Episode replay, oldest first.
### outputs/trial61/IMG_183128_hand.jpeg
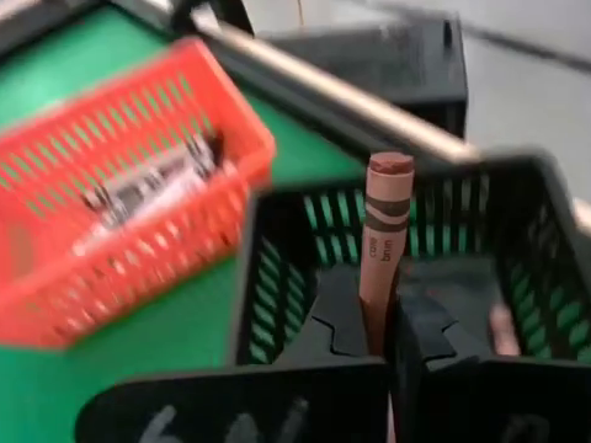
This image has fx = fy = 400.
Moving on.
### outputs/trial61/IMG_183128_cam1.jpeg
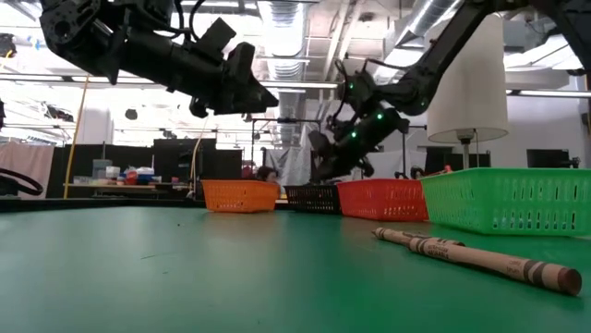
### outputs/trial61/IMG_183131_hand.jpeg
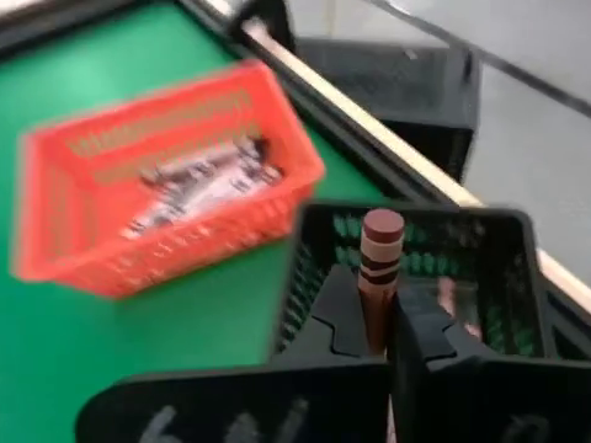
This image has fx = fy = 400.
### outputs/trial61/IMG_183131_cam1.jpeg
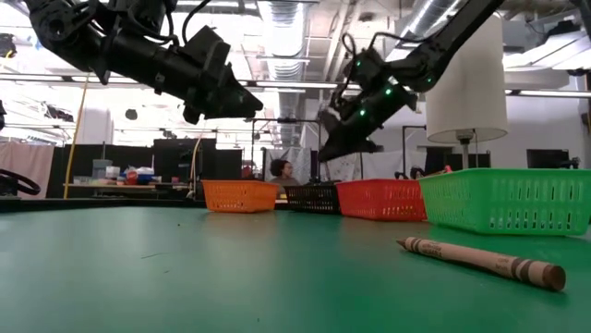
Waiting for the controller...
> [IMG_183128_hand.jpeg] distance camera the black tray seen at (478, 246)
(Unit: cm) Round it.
17
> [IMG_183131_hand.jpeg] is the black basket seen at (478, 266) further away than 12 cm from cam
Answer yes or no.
Yes
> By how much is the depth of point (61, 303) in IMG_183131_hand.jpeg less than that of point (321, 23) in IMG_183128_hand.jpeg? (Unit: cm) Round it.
164
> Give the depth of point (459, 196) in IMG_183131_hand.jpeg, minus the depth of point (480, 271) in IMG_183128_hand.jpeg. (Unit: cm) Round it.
7
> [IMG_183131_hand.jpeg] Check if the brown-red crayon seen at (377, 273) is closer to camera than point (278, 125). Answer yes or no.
Yes
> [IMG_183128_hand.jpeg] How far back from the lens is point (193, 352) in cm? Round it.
19
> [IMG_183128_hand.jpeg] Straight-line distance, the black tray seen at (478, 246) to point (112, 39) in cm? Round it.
38
